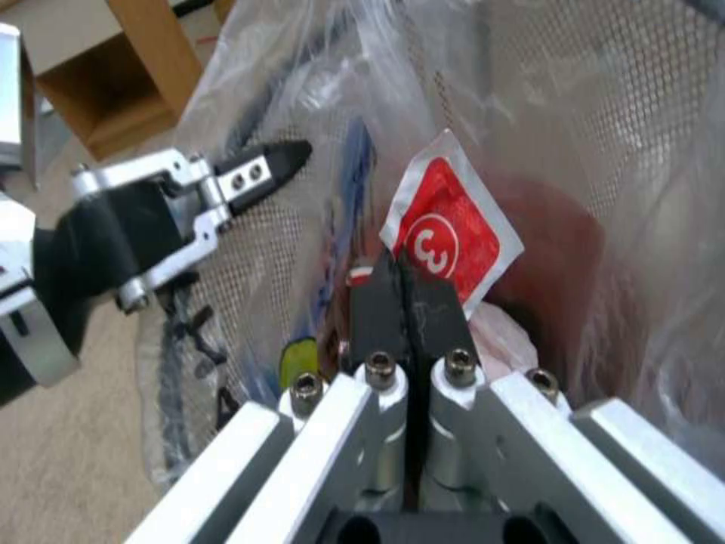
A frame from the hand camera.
distance camera point (99, 457)
a) 0.688 meters
b) 0.222 meters
c) 0.391 meters
-> a
point (700, 33) or point (587, 50) nearer to camera
a) point (587, 50)
b) point (700, 33)
-> b
Distance of point (85, 393) relative to point (229, 187)?
a) 0.787 meters
b) 3.365 meters
c) 1.627 meters
d) 6.961 meters
-> a
Of point (85, 393) and point (229, 187), which sits deeper in the scene?
a) point (229, 187)
b) point (85, 393)
-> b
